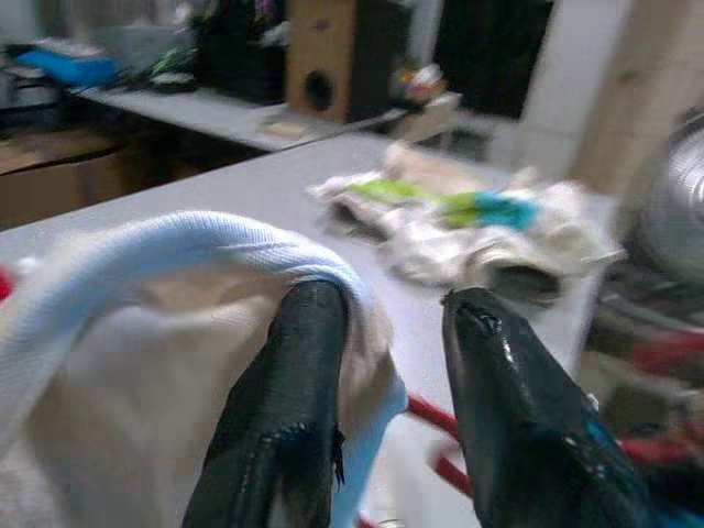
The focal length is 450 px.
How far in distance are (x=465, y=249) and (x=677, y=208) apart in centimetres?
77.8

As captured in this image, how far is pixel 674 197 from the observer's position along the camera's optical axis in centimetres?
104.4

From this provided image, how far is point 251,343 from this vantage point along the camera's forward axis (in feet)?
0.353

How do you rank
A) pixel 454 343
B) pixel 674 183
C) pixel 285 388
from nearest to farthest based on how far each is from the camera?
1. pixel 285 388
2. pixel 454 343
3. pixel 674 183

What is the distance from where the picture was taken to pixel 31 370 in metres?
0.087

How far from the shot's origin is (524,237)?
574 millimetres

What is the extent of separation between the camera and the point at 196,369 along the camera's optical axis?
0.108m

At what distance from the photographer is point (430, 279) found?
0.583 metres

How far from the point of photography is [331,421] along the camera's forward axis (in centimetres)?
6.4

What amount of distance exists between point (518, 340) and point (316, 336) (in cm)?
3.3

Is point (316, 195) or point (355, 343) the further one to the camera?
point (316, 195)

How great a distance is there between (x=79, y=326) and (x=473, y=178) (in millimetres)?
847

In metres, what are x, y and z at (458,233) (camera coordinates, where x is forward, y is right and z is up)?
(0.622, 0.146, 0.044)

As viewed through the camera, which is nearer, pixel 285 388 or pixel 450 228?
pixel 285 388

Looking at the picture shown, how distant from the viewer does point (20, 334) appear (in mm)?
83

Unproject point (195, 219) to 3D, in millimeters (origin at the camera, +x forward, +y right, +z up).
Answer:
(93, -33, 10)

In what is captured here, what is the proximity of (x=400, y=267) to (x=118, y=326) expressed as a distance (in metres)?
0.531

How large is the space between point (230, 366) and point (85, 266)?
0.130 feet

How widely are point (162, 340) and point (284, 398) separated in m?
0.055

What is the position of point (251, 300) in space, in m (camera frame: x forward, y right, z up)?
(0.104, -0.024, -0.008)

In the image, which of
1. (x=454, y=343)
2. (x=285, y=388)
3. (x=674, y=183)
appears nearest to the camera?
(x=285, y=388)

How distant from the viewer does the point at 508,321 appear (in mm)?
78

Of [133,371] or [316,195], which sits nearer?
[133,371]
